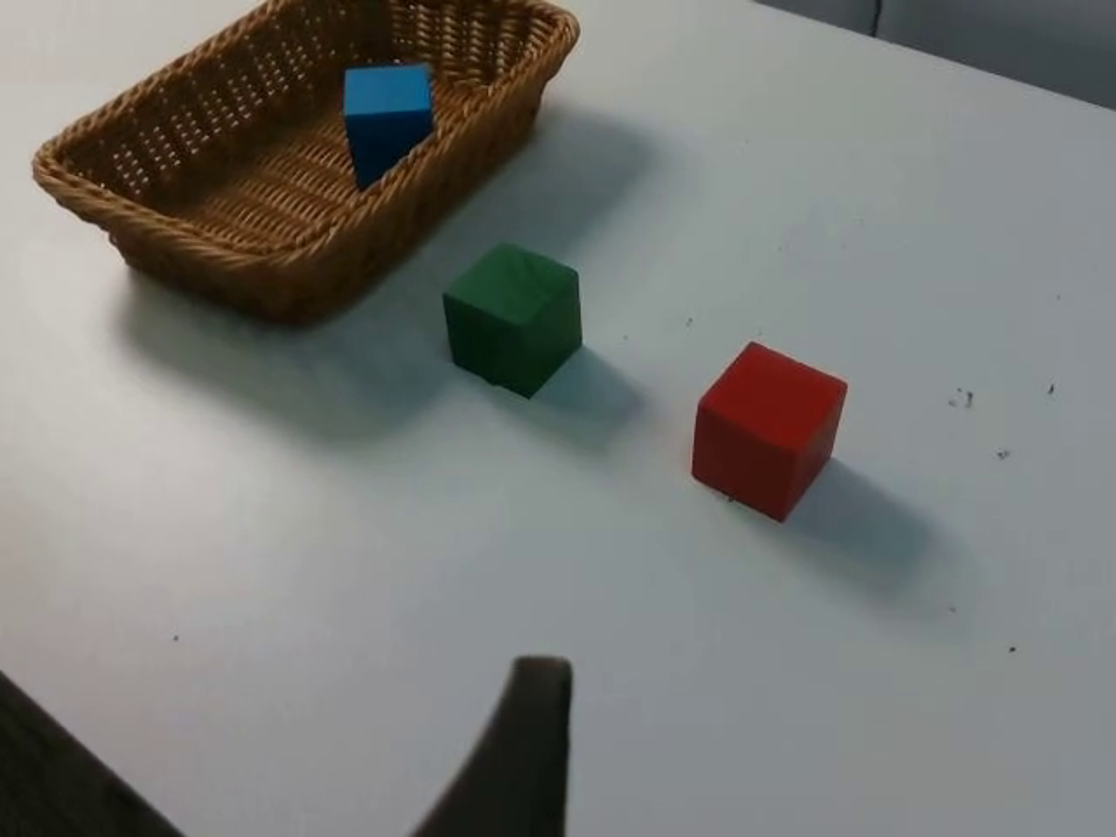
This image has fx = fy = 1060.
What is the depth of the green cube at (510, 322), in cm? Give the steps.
Real span ≈ 6.8 cm
Endpoints: (486, 379), (540, 256)
Span in the image = √((540 − 486)² + (379 − 256)²) = 134 px
Depth = focal length × real span / span in the image = 1060 × 6.8 / 134 = 53.8 cm
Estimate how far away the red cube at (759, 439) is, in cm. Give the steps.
Real span ≈ 6.9 cm
Endpoints: (732, 498), (797, 361)
Span in the image = √((797 − 732)² + (498 − 361)²) = 152 px
Depth = focal length × real span / span in the image = 1060 × 6.9 / 152 = 48.1 cm
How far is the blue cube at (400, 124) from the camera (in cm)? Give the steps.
Real span ≈ 5.1 cm
Endpoints: (345, 129), (433, 122)
Span in the image = √((433 − 345)² + (129 − 122)²) = 88 px
Depth = focal length × real span / span in the image = 1060 × 5.1 / 88 = 61.4 cm
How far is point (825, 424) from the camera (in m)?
0.467
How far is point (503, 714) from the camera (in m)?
0.100
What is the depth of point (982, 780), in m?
0.405
